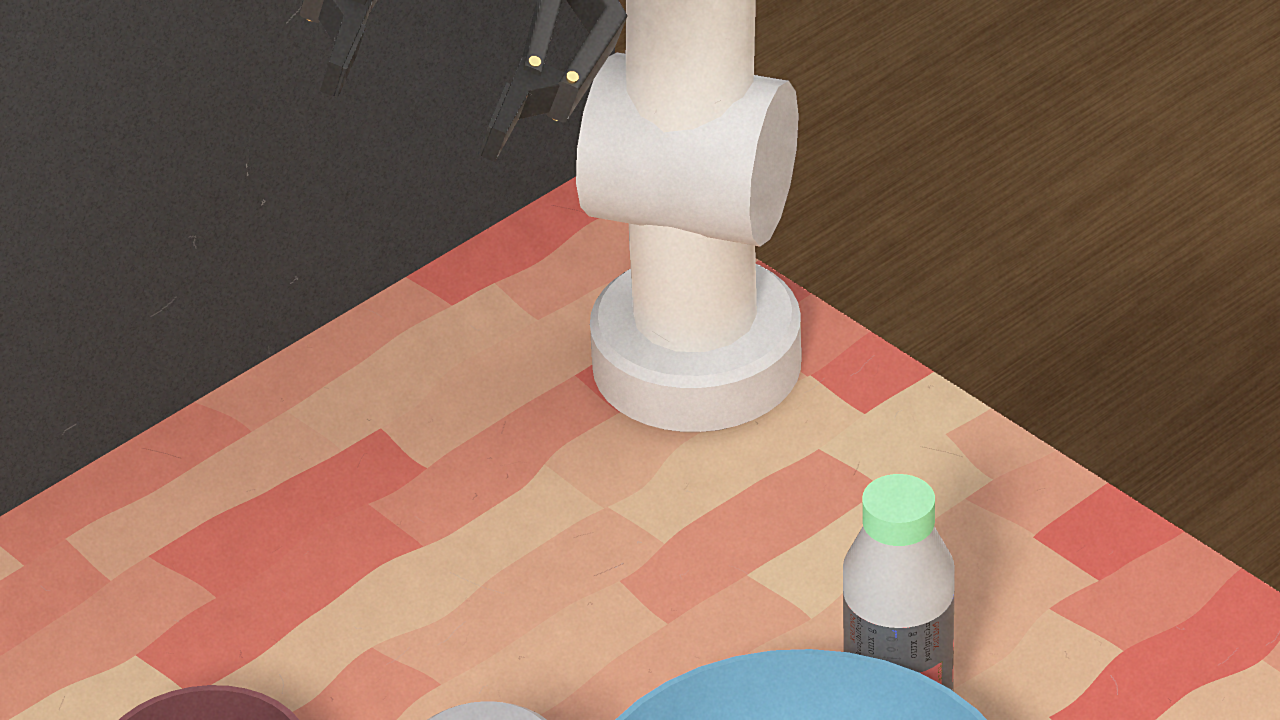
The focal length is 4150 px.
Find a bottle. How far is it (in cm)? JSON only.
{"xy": [900, 581], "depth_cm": 171.7}
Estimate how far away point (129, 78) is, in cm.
184.2
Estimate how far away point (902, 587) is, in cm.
171.7
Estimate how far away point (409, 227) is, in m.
2.02
